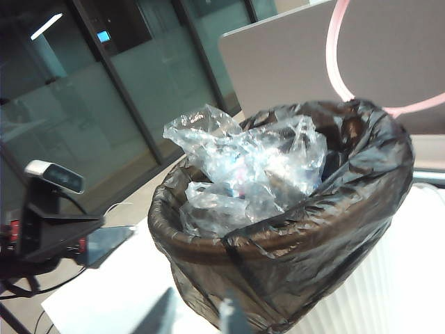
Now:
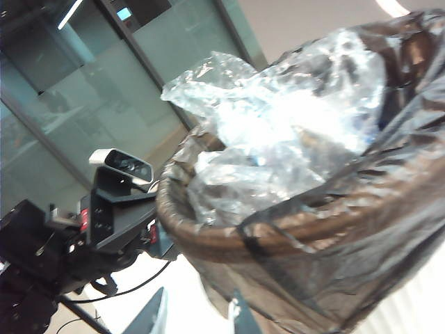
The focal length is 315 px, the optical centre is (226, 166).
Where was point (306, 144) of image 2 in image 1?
[274, 185]
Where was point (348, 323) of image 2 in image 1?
[293, 317]
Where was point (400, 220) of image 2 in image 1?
[330, 241]
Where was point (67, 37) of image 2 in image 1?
[40, 49]
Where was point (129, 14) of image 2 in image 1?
[108, 38]
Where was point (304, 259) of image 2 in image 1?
[267, 264]
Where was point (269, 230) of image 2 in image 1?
[245, 241]
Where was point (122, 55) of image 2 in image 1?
[96, 75]
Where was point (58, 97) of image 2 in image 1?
[19, 107]
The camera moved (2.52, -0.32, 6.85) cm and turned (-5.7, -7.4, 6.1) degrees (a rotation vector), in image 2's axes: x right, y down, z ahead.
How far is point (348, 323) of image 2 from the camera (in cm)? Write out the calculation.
Match in image 1: (293, 317)
Lens distortion: small
With the camera's turn undone = (293, 317) rotated by (5.7, 7.4, -6.1) degrees = (347, 275)
Parallax in y = 275 - 323 = -48 px
Pixels from centre = 275 - 166 = 109 px
Depth = (focal length · move down - pixels from centre · move ahead) / parallax = (315 · (-0.32) - 109 · 6.85) / (-48) = (-100.8 - 746.65) / (-48) = -847.45 / (-48) = 17.7 cm
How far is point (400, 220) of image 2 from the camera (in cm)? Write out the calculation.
Match in image 1: (330, 241)
Lens distortion: small
With the camera's turn undone = (330, 241) rotated by (5.7, 7.4, -6.1) degrees = (381, 198)
Parallax in y = 198 - 220 = -22 px
Pixels from centre = 198 - 166 = 32 px
Depth = (focal length · move down - pixels from centre · move ahead) / parallax = (315 · (-0.32) - 32 · 6.85) / (-22) = (-100.8 - 219.2) / (-22) = -320 / (-22) = 14.5 cm
